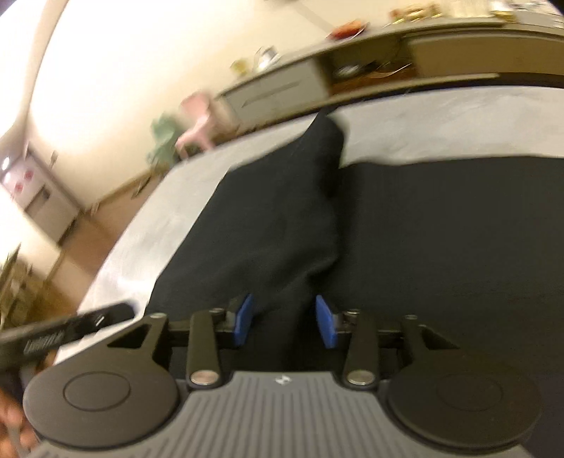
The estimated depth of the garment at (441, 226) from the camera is 0.6ft.
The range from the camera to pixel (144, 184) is 9.0ft.
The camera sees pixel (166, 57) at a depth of 5.3ft.
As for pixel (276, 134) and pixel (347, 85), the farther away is pixel (347, 85).
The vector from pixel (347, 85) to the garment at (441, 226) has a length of 4.3ft.
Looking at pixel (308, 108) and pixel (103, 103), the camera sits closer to pixel (308, 108).
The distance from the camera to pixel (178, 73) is 5.6ft.
